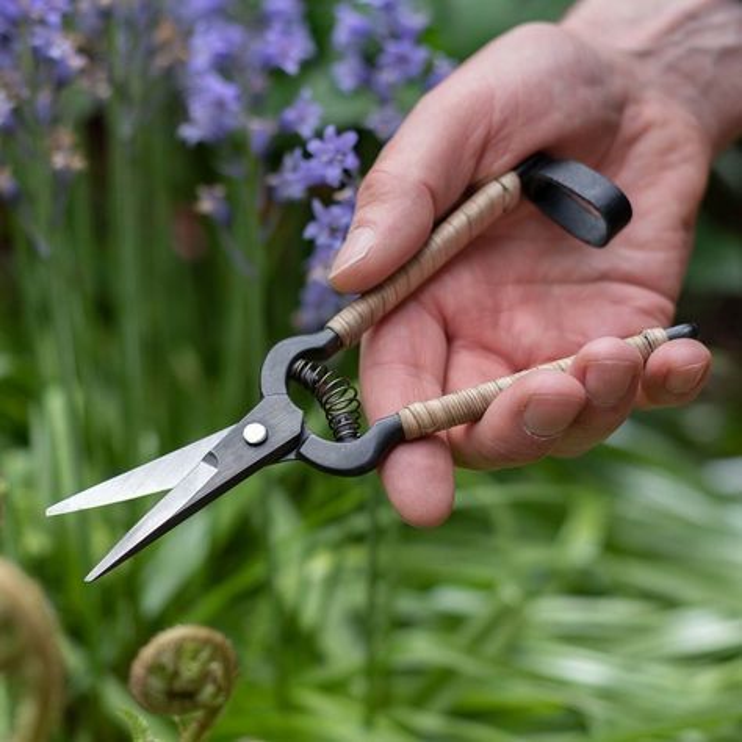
**Looking at the picture, what's the actual width of the metal spring coil at (331, 396)?**
That'd be about 1.1cm.

**What is the longest dimension of the metal spring coil at (331, 396)?**
About 2.7cm, I think.

**What's the as-the-crow-flies distance from the metal spring coil at (331, 396) to the garden snips at (338, 395)?**
~0.6cm

**How do the garden snips at (338, 395) and the leather cord wrap at (489, 390) compare in size? Which is bigger?**
bigger is the garden snips

**Guess how far the garden snips at (338, 395) is from the lens.**
Roughly 54.5cm.

